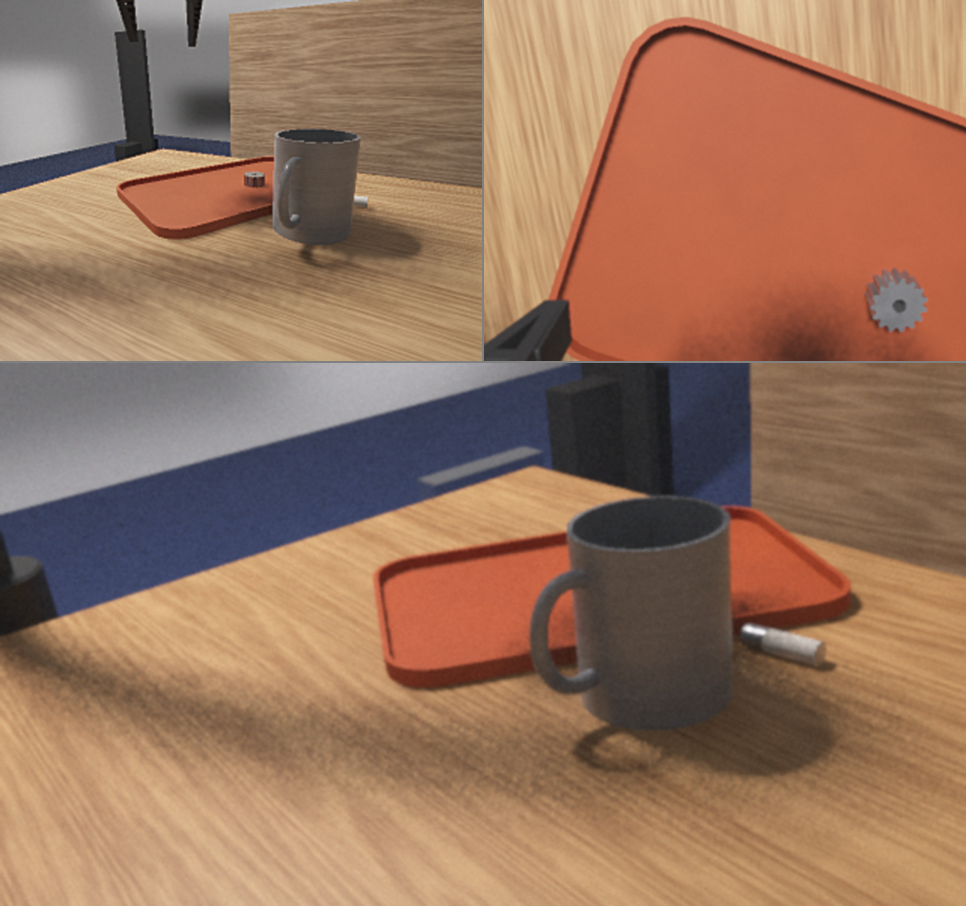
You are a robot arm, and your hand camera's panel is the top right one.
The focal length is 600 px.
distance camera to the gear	13.0 inches.
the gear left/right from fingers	2.9 inches to the right.
